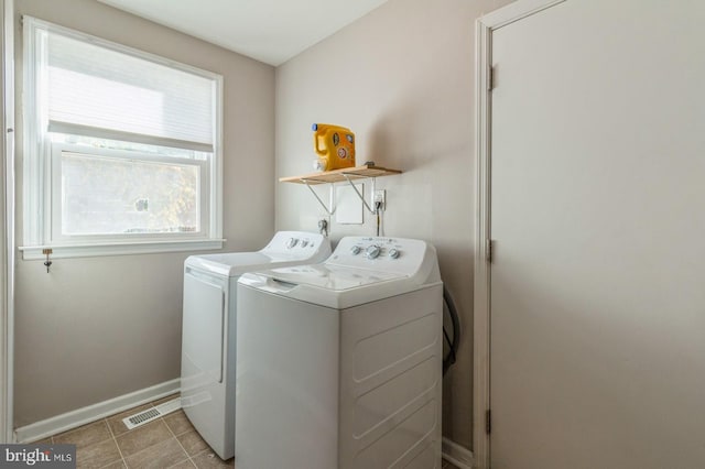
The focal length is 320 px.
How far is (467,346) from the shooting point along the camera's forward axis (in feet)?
5.17

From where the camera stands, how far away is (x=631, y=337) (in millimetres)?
1130

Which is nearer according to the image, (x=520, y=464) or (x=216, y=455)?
(x=520, y=464)

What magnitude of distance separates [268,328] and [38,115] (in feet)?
5.78

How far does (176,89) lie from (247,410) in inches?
83.1

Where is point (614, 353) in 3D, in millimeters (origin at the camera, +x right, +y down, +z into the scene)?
(943, 431, 1166)

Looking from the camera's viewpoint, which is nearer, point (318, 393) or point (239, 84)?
point (318, 393)

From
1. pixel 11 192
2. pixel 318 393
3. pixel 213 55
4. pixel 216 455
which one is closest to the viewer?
pixel 318 393

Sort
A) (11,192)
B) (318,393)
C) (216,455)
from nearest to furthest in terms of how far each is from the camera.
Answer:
(318,393)
(11,192)
(216,455)

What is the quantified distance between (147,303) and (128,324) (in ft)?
0.52

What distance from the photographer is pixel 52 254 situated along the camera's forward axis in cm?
180

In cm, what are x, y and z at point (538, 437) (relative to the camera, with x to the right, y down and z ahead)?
(77, 85, 135)

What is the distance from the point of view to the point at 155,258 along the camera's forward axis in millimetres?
2180

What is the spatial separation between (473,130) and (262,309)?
124cm

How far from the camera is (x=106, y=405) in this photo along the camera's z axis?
1971 mm

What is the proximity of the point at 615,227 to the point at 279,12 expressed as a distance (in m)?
2.12

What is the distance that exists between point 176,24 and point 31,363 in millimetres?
2214

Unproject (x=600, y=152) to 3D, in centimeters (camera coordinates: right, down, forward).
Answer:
(91, -30, 119)

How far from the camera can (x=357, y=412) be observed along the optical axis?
108cm

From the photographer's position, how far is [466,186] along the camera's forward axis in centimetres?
156

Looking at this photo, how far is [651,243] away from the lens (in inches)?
43.0

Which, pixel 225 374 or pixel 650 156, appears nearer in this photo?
pixel 650 156

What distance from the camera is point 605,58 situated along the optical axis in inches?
46.4
